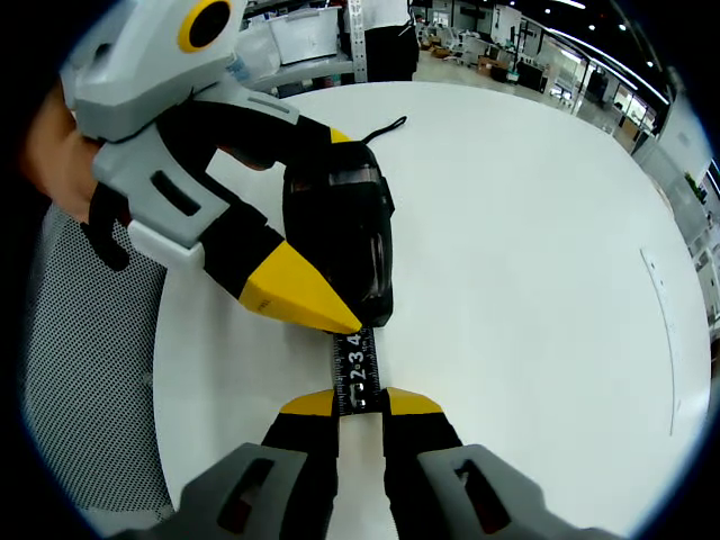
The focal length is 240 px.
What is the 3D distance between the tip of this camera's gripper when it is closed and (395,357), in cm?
2.3

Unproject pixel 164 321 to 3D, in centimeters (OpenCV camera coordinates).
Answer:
(-17.0, 3.6, 14.9)

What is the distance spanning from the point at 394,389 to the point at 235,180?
0.253 meters

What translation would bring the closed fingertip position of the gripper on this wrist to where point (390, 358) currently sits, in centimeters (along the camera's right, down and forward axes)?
(1.2, -1.6, 0.7)

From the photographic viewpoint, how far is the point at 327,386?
0.127 meters

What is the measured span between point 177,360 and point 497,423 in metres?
0.228

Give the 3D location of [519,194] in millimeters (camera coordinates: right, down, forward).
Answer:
(154, -84, 188)

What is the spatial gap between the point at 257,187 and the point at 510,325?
25.0 cm

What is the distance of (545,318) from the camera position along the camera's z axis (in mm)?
134

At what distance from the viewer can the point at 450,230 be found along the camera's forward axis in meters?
0.171

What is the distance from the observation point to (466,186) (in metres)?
0.193

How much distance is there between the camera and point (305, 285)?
8.2 centimetres

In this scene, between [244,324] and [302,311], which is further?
[244,324]

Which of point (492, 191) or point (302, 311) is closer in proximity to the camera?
point (302, 311)

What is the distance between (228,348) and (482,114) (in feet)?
1.426

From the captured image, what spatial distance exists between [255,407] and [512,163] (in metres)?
0.332

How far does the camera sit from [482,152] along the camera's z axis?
8.65 inches

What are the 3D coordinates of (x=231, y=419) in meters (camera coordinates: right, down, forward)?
(-0.085, 0.090, 0.117)

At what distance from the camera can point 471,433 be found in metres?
0.107

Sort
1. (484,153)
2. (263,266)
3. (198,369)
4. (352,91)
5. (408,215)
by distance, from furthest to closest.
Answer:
1. (352,91)
2. (484,153)
3. (408,215)
4. (198,369)
5. (263,266)

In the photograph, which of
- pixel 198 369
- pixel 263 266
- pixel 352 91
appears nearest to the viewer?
pixel 263 266

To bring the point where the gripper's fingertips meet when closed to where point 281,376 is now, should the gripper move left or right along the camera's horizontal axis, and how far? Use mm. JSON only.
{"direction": "left", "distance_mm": 54}

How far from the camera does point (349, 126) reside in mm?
252

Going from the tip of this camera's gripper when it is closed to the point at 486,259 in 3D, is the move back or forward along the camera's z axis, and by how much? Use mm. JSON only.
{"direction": "forward", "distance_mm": 33}

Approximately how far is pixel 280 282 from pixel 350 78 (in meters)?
0.953

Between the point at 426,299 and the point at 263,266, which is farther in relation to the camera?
the point at 426,299

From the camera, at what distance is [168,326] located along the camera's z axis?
14.7 cm
